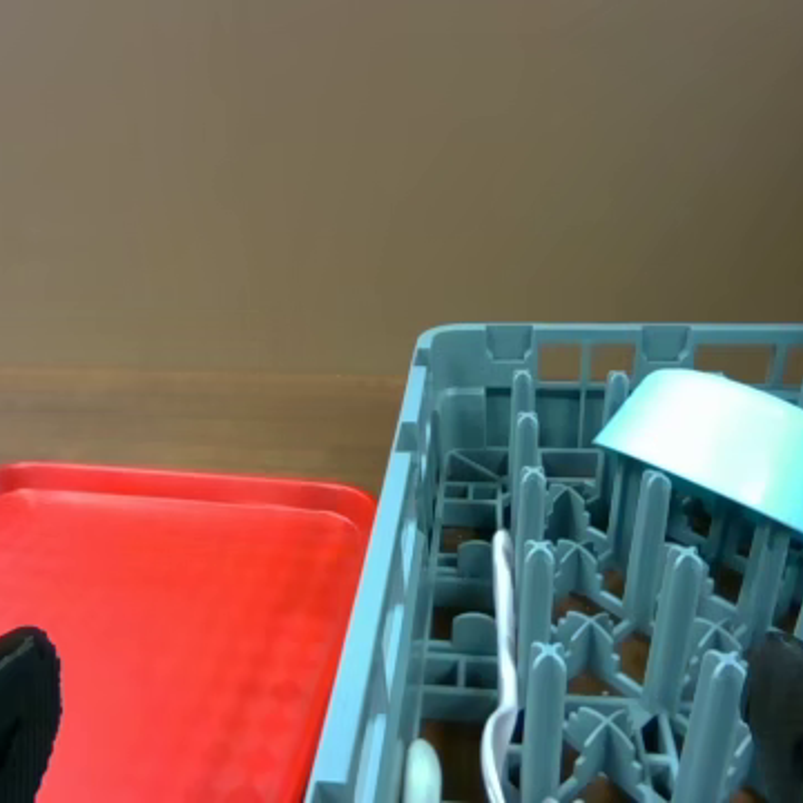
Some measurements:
Question: Say the depth of the red serving tray at (181, 572). (in cm) Round it.
Answer: Relative to the camera, the red serving tray at (181, 572) sits at a depth of 41cm.

Question: hmm, the red serving tray at (181, 572)... left of my hand or right?
Answer: Relative to my fingers, the red serving tray at (181, 572) is on my left.

